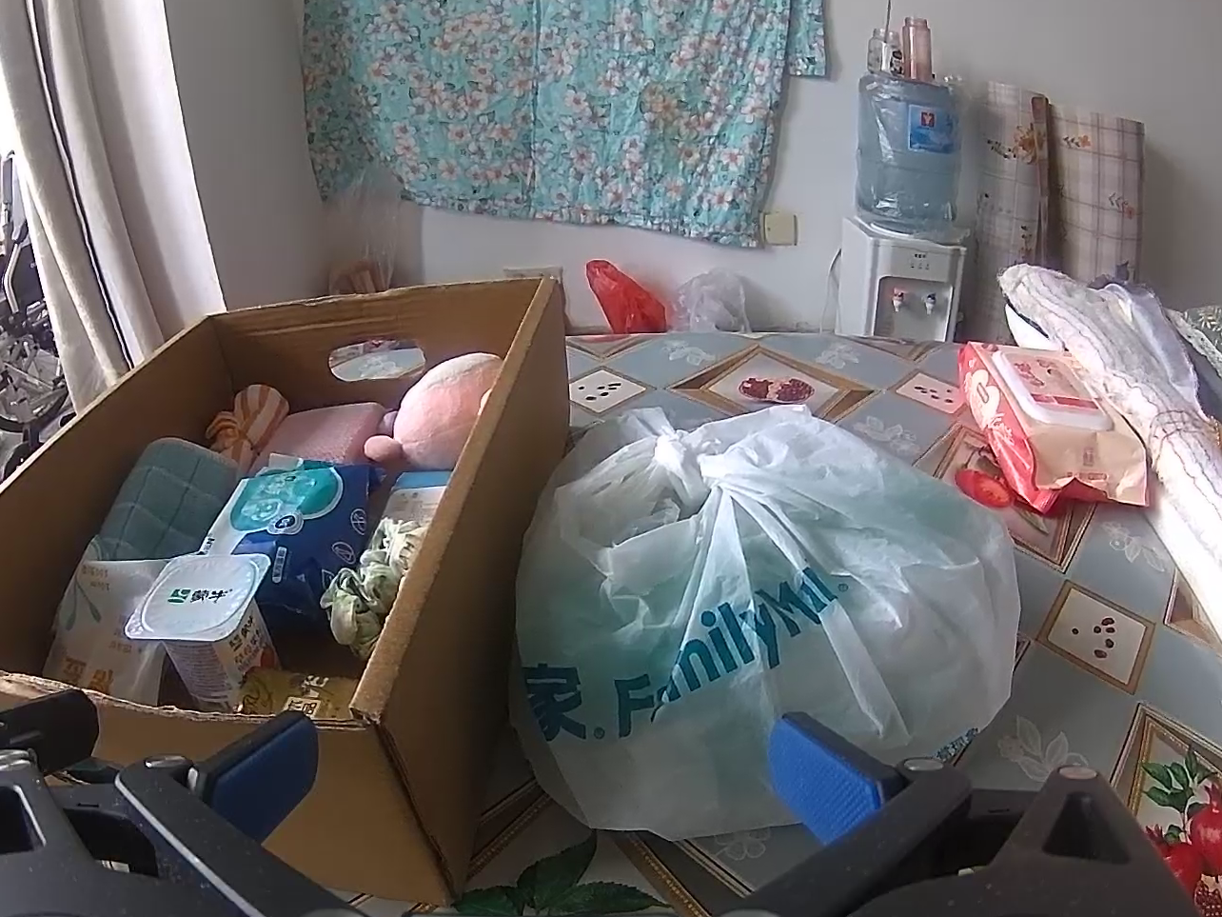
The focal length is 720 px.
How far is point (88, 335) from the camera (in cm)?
136.2
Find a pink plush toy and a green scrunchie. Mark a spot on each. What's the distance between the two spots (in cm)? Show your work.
Pink plush toy: at (441, 410), depth ~ 42.7 cm
Green scrunchie: at (365, 581), depth ~ 32.8 cm
Offset across the image ~ 10.2 cm
Depth offset = 42.7 - 32.8 = 9.9 cm
Total distance = sqrt(offset across the image**2 + depth offset**2) = sqrt(10.2**2 + 9.9**2) = 14.2 cm
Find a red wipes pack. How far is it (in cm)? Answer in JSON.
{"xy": [1046, 428], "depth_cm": 39.4}
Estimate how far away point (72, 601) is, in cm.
32.6
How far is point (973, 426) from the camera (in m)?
0.50
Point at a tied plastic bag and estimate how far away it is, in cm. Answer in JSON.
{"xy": [759, 599], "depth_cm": 23.7}
